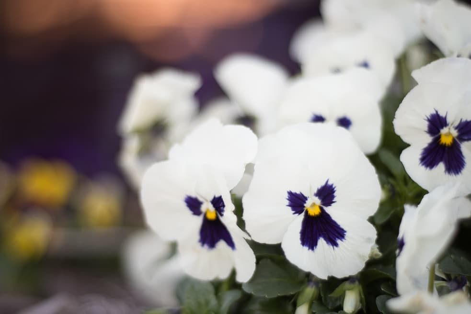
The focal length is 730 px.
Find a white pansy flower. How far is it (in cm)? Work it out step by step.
Location: (202, 200)
Edges: (202, 124), (204, 279)
Span in the image = √((204 − 202)² + (279 − 124)²) = 155 px
Actual span ≈ 5.9 cm
Distance = focal length × actual span ÷ span in the image = 730 × 5.9 ÷ 155 = 27.8 cm
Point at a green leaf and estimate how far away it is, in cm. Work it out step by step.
Location: (275, 279)
Edges: (242, 285), (304, 275)
Span in the image = √((304 − 242)² + (285 − 275)²) = 63 px
Actual span ≈ 2.4 cm
Distance = focal length × actual span ÷ span in the image = 730 × 2.4 ÷ 63 = 27.8 cm
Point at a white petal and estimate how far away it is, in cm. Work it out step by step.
Location: (331, 254)
Edges: (285, 254), (374, 241)
Span in the image = √((374 − 285)² + (254 − 241)²) = 90 px
Actual span ≈ 3.2 cm
Distance = focal length × actual span ÷ span in the image = 730 × 3.2 ÷ 90 = 26.0 cm
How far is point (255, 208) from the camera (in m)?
0.259
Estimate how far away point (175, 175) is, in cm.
27.7
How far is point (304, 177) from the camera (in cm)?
25.9
